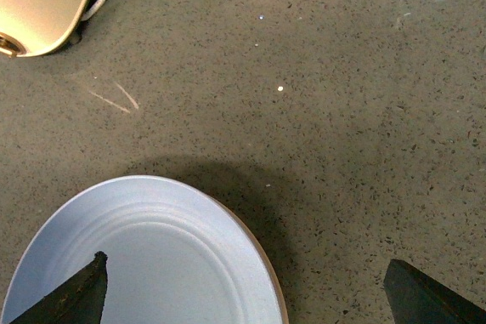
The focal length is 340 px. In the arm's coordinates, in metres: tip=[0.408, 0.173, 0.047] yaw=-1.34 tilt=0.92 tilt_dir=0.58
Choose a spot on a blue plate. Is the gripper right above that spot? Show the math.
Blue plate: pixel (162, 291)
Spot straight below the gripper: (310, 289)
Gap right in the image ≈ -0.102 m
Gap up in the image ≈ -0.002 m
Image right, in the arm's axes = (cos(yaw), sin(yaw)) = (cos(-1.34), sin(-1.34)) = (0.229, -0.973)
Image up, in the arm's axes = (-sin(yaw), cos(yaw)) = (0.973, 0.229)
Move = gap right · image right + gap up · image up = -0.102 · (0.229, -0.973) + (-0.002) · (0.973, 0.229) = (-0.025, 0.099) m
Goal = tip + move = (0.408, 0.173) + (-0.025, 0.099) = (0.383, 0.272) m
Length of the move = √((-0.025)² + 0.099²) = 0.102 m
Lined up (within 0.02 m)? 0.102 ≥ 0.02, so no
